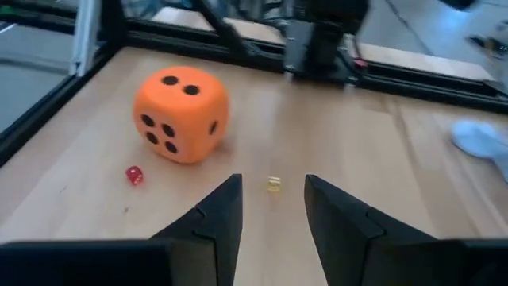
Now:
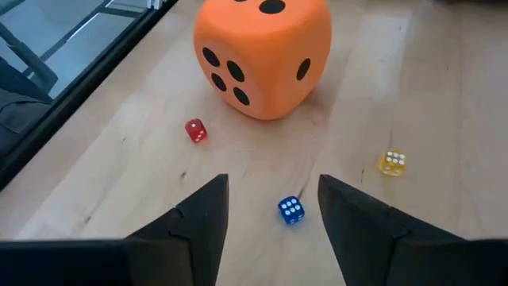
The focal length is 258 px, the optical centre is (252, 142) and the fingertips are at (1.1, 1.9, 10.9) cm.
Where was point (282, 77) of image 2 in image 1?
[200, 134]
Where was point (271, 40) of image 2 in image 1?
[193, 111]
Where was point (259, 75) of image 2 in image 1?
[185, 133]
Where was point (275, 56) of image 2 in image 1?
[195, 121]
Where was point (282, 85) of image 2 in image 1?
[200, 139]
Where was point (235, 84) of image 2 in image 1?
[167, 139]
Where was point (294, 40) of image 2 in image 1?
[207, 111]
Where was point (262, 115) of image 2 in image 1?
[187, 160]
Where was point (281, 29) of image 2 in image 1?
[199, 104]
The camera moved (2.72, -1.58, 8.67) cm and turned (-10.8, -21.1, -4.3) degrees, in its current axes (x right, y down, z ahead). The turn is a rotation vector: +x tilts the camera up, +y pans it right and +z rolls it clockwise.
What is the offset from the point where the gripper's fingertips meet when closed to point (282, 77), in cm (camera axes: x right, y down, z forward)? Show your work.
Same point in image 1: (200, 134)
Lens distortion: small, but the shift is too small to rely on once the turn is undone
Depth: about 17.3 cm
Right of the camera = (x - centre x) * depth / focal length = (282 - 252) * 17.3 / 258 = 2.0 cm
Down from the camera = (y - centre y) * depth / focal length = (77 - 142) * 17.3 / 258 = -4.4 cm
Offset = (right, down, depth) - fingertips = (2.0, -4.4, 17.3) - (1.1, 1.9, 10.9) = (0.9, -6.3, 6.4) cm
Between the fingers? no
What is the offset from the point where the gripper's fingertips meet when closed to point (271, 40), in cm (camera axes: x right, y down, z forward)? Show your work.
Same point in image 1: (193, 111)
Lens distortion: small
Corrected for the turn = (193, 111) rotated by (10.8, 21.1, 4.3) degrees = (293, 59)
Disparity in x = 293 - 271 = 22 px
Pixels from centre = 293 - 252 = 41 px
Depth = (focal length * move right - pixels from centre * move ahead) / disparity = (258 * 2.72 - 41 * 8.67) / 22 = (701.76 - 355.47) / 22 = 346.29 / 22 = 15.7 cm
Right of the camera = (x - centre x) * depth / focal length = (271 - 252) * 15.7 / 258 = 1.2 cm
Down from the camera = (y - centre y) * depth / focal length = (40 - 142) * 15.7 / 258 = -6.2 cm
Offset = (right, down, depth) - fingertips = (1.2, -6.2, 15.7) - (1.1, 1.9, 10.9) = (0.1, -8.1, 4.8) cm
Between the fingers? no
